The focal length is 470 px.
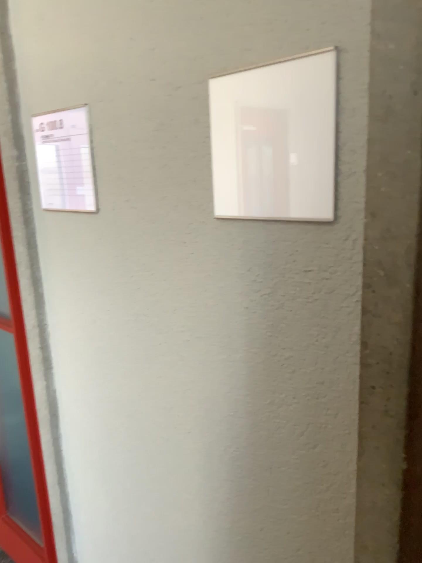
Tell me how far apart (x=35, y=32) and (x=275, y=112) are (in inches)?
26.3

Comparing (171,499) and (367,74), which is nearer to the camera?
(367,74)

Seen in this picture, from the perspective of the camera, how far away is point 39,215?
1.14m

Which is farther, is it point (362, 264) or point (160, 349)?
point (160, 349)

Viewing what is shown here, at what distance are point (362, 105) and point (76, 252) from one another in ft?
2.38

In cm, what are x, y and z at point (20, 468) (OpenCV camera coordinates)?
(-77, 78, 189)

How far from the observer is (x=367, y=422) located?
604 millimetres

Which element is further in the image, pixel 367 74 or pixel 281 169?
pixel 281 169

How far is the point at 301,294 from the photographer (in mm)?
680

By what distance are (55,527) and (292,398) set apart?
3.61 feet

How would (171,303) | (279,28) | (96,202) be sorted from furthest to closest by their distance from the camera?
(96,202) > (171,303) > (279,28)

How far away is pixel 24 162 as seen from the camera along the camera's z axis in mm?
1104

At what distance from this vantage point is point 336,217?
62cm

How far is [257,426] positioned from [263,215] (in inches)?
14.1

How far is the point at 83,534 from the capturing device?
51.8 inches

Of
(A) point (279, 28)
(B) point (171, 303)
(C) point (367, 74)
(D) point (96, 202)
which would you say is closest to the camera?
(C) point (367, 74)

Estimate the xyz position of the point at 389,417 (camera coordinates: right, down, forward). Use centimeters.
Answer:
(22, 18, 58)

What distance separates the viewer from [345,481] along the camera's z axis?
0.69m

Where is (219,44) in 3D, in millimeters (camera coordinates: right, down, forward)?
(14, -343, 692)

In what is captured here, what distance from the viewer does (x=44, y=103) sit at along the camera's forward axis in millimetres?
1042

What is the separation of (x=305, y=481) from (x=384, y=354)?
293mm

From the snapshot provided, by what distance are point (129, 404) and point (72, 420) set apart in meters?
0.29

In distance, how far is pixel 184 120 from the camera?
0.77 meters
